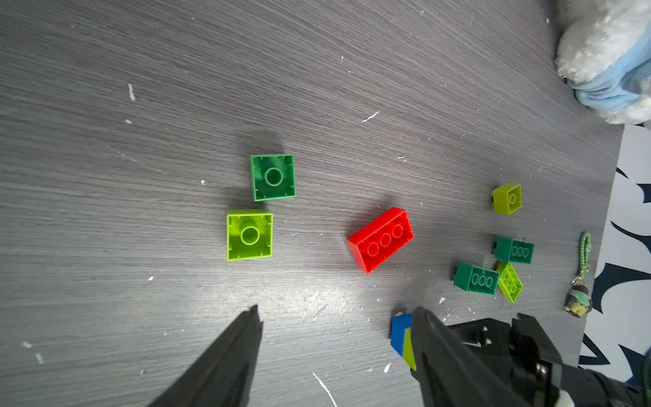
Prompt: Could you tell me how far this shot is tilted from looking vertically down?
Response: Approx. 25 degrees

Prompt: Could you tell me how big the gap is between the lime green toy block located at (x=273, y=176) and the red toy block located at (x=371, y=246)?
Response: Approx. 68mm

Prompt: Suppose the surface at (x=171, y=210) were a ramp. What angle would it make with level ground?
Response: Approx. 0 degrees

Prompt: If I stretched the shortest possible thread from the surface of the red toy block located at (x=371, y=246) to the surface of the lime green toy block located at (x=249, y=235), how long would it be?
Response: Approx. 71mm

